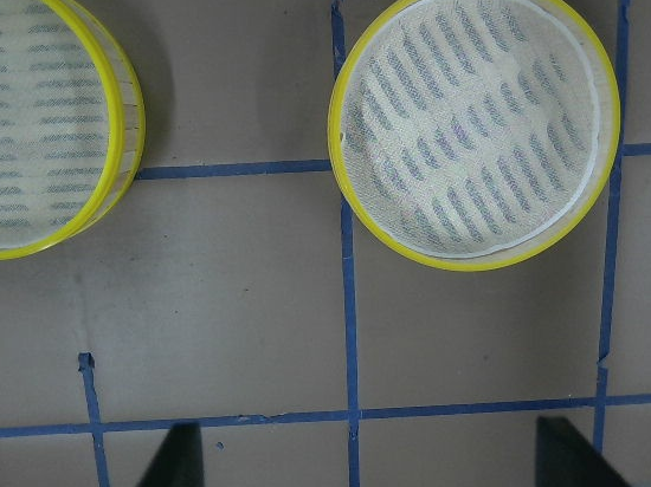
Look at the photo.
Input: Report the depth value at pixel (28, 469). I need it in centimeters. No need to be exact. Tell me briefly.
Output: 54 cm, roughly.
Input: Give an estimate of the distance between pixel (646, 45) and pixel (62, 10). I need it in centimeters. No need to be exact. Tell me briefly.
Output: About 46 cm apart.
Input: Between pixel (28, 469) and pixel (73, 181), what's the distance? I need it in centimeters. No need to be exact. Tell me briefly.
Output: Approximately 30 cm.
